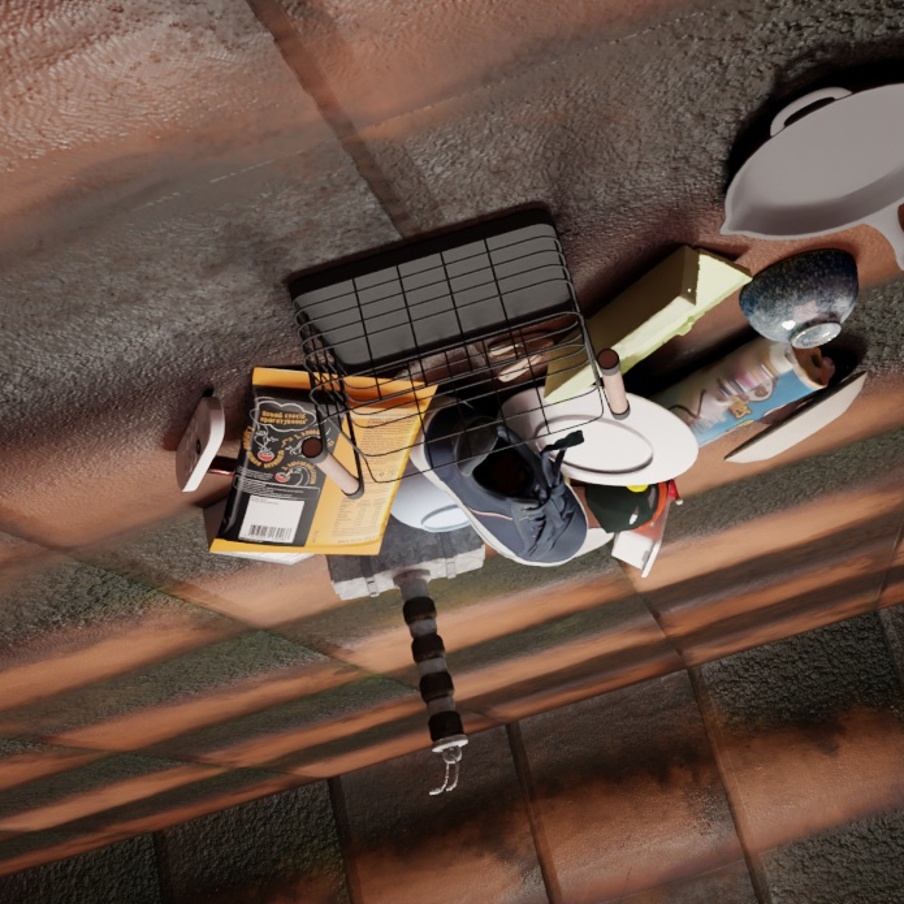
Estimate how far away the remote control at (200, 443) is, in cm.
104.5
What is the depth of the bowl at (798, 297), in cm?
111.3
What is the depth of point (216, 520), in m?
1.247
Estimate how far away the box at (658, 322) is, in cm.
105.7
